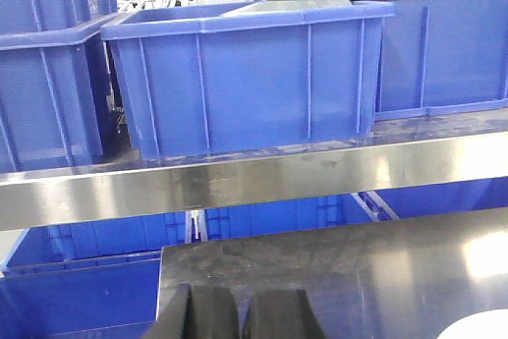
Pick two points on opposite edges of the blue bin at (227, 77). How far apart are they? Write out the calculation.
Real size ≈ 32.6 cm
Endpoints: (119, 87), (377, 64)
Apparent size = √((377 − 119)² + (87 − 64)²) = 259 px
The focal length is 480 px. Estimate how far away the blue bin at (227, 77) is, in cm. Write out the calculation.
Depth = focal length × real size / apparent size = 480 × 32.6 / 259 = 60.4 cm
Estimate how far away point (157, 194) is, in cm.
58.4
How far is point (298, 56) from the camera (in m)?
0.601
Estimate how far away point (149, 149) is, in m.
0.625
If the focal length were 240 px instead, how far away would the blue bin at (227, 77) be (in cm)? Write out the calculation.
Depth = focal length × real size / apparent size = 240 × 32.6 / 259 = 30.2 cm
